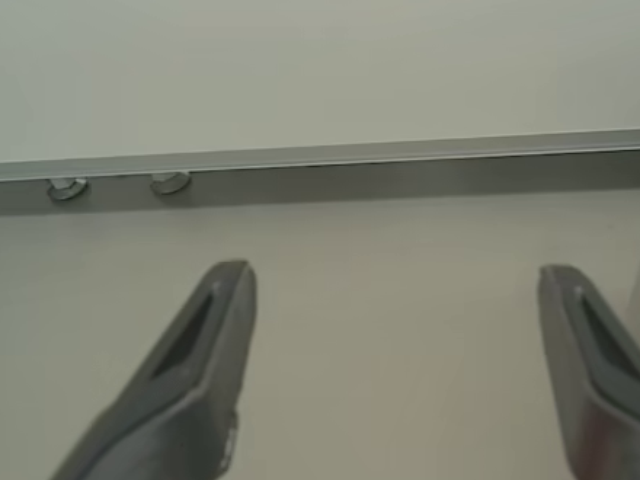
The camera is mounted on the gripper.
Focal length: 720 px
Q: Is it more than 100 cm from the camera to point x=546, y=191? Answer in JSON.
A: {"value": false}
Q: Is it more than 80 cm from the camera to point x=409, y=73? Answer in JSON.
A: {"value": false}
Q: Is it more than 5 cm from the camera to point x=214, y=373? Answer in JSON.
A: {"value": true}
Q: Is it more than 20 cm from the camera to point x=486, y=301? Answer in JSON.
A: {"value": true}
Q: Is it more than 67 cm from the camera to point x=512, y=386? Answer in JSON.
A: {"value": false}
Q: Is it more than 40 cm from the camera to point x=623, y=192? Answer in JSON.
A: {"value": true}
